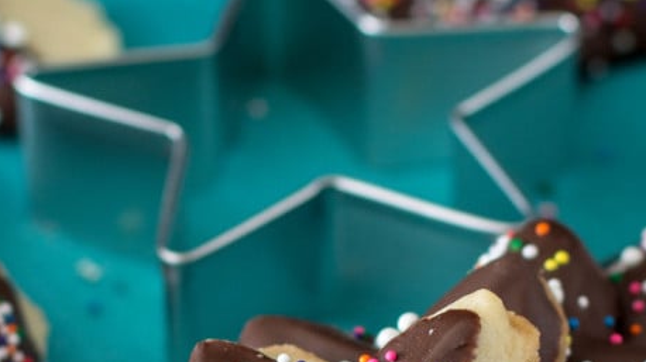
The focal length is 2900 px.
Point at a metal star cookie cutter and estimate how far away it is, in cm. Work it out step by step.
Location: (330, 114)
Endpoints: (31, 179), (577, 62)
Size in pixels = sqrt((577 - 31)^2 + (179 - 62)^2) = 558 px
Actual size: about 10.0 cm
Depth = focal length * actual size / size in pixels = 2900 * 10.0 / 558 = 52.0 cm
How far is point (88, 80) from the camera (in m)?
0.513
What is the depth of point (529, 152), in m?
0.515
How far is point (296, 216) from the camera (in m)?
0.481
